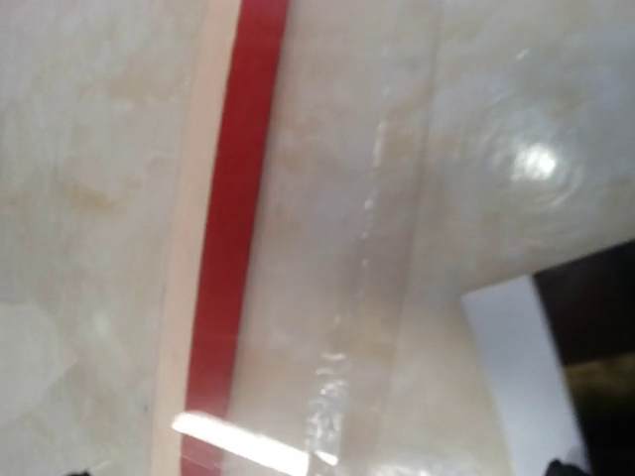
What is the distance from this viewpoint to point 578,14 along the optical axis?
0.332 feet

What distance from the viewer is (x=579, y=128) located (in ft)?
0.335

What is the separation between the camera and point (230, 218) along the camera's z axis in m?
0.151

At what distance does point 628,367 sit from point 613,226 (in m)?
0.029

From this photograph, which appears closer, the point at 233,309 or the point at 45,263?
the point at 233,309

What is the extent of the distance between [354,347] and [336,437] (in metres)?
0.028

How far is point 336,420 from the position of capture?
0.140 metres

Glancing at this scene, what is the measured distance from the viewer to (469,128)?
11.7 centimetres

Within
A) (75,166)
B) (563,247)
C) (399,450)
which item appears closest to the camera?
(563,247)

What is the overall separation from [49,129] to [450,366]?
0.226 m

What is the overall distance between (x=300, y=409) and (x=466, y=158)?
0.285ft

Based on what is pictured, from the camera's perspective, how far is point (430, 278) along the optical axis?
0.406 feet

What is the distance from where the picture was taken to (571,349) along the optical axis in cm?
9.8

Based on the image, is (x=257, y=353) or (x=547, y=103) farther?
(x=257, y=353)

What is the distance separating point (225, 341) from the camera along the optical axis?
6.25 inches

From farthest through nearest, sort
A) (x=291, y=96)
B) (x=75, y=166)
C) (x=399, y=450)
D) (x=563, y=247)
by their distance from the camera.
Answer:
(x=75, y=166) → (x=291, y=96) → (x=399, y=450) → (x=563, y=247)

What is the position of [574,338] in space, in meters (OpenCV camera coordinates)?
(0.055, 0.021, 0.098)

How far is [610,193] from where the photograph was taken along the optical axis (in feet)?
0.323

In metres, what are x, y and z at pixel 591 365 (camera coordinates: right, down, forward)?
(0.058, 0.026, 0.095)

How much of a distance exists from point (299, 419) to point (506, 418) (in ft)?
0.209

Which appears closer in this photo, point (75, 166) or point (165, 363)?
point (165, 363)

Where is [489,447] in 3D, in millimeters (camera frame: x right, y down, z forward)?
(43, 51, 114)

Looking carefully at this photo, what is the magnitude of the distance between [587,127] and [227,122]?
0.313ft
